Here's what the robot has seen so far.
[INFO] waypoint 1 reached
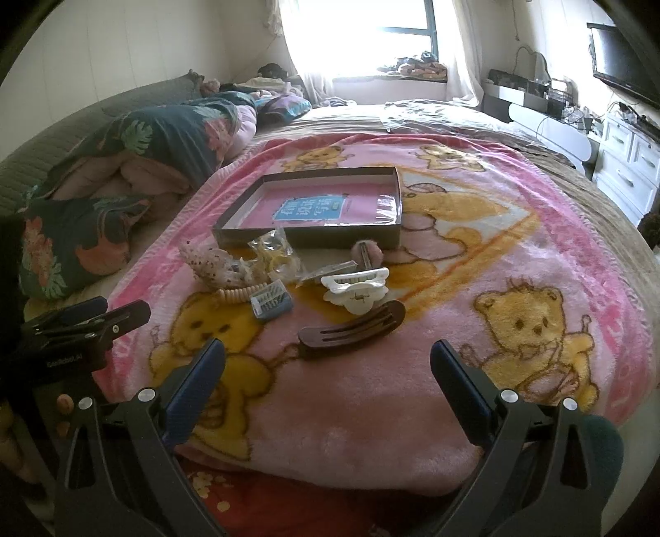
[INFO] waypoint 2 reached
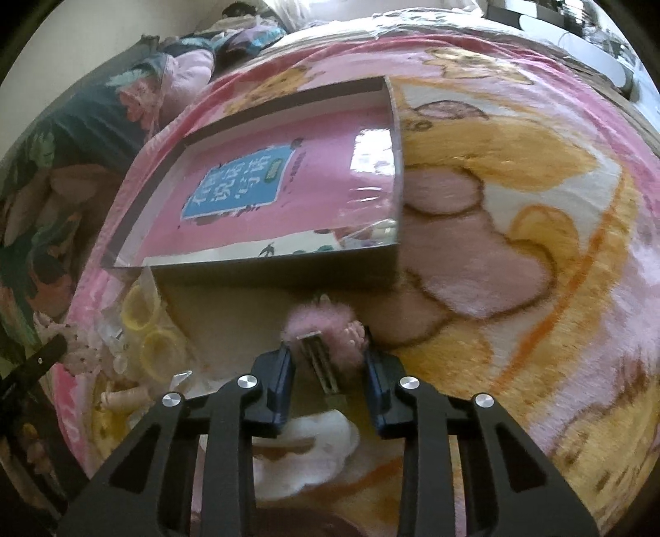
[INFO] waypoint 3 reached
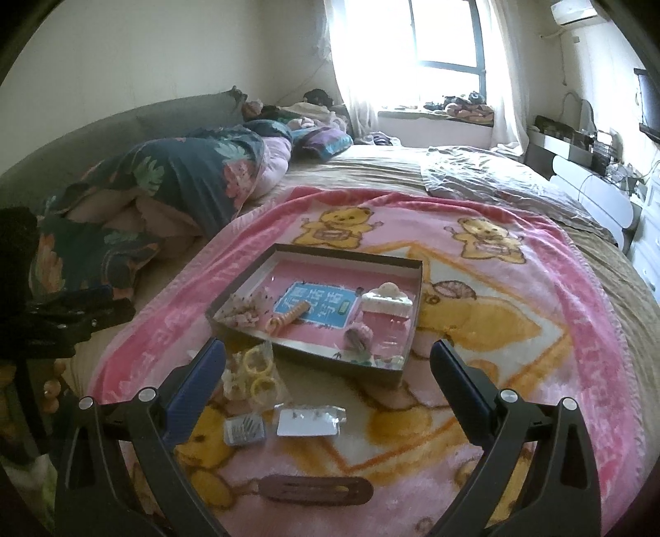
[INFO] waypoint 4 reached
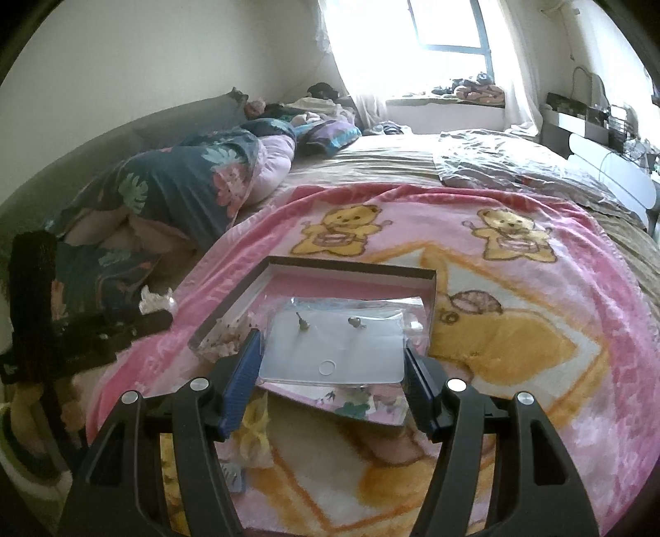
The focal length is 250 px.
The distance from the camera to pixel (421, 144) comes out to 111.5 cm.
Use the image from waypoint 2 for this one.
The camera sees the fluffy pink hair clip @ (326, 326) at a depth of 9.8 cm.
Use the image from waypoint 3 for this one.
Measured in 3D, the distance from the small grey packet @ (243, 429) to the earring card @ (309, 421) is 7.3 cm.
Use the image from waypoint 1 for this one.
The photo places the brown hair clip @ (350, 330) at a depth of 24.2 cm.
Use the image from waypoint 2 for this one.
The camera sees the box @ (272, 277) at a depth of 13.7 cm.
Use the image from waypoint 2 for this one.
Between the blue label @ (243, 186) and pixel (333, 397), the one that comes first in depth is pixel (333, 397).
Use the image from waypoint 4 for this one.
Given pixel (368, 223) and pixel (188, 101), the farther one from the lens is pixel (188, 101).
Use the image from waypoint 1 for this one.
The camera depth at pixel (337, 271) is 28.4 cm.
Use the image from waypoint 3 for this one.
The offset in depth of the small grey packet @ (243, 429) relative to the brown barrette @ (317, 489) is 4.9 cm.
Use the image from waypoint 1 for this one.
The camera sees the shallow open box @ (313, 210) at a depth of 44.5 cm.
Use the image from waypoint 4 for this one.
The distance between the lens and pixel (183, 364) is 33.2 cm.
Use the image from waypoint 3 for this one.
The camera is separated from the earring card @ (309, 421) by 23.8 cm.
